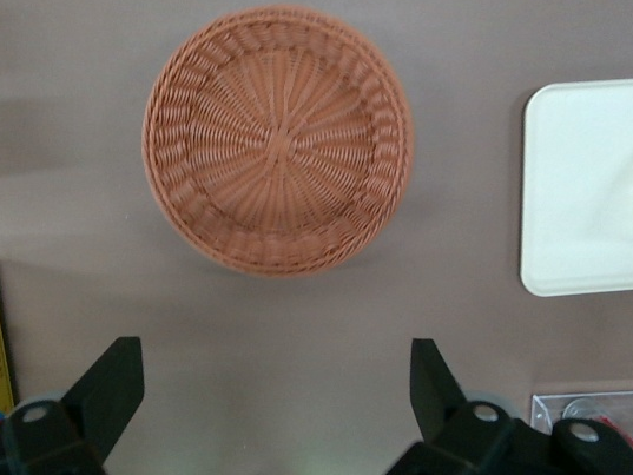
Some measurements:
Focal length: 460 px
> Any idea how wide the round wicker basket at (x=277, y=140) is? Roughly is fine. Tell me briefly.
I'd put it at 0.29 m.
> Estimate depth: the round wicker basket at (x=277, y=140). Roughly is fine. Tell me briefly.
The round wicker basket at (x=277, y=140) sits about 0.53 m away.
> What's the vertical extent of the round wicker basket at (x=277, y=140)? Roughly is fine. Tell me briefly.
It stands 0.06 m high.
